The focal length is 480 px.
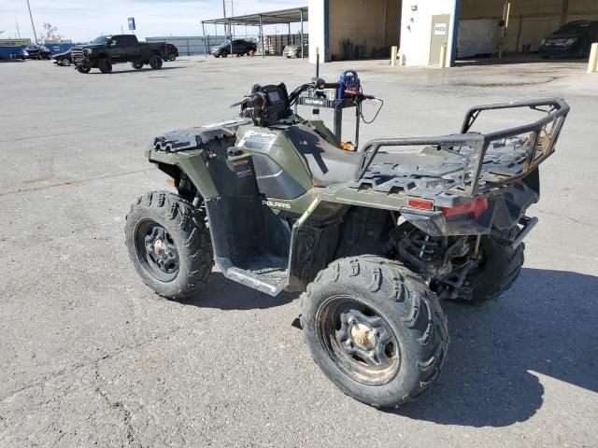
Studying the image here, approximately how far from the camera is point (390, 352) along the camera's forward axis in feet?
8.98

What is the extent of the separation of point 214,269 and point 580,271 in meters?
3.26

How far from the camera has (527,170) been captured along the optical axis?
256cm

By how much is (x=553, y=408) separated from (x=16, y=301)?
3976mm

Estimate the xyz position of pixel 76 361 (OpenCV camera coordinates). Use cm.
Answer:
(-147, 91, 316)

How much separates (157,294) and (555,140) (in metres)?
3.13

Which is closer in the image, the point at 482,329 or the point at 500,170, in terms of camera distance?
the point at 500,170

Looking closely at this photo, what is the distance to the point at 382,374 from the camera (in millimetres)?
2668

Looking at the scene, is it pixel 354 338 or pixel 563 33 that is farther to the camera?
pixel 563 33

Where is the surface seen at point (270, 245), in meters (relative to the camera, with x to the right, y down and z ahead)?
(-0.22, 0.17, 3.67)

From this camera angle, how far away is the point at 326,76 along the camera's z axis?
78.1ft

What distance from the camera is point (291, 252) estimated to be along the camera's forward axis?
2998mm

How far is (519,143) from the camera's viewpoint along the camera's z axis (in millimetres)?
3133

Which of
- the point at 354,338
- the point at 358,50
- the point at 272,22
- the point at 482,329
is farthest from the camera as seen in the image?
the point at 272,22

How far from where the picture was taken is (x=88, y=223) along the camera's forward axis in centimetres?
564

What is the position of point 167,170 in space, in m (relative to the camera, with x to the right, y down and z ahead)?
(-1.06, -0.43, 3.87)

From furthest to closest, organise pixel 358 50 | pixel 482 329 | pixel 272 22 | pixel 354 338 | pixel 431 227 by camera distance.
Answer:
pixel 272 22, pixel 358 50, pixel 482 329, pixel 354 338, pixel 431 227

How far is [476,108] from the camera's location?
3240 mm

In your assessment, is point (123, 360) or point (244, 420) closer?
point (244, 420)

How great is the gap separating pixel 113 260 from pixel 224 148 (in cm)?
191

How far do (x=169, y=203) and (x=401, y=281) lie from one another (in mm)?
1895

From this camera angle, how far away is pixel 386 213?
9.94 ft

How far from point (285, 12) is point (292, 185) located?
4336 cm
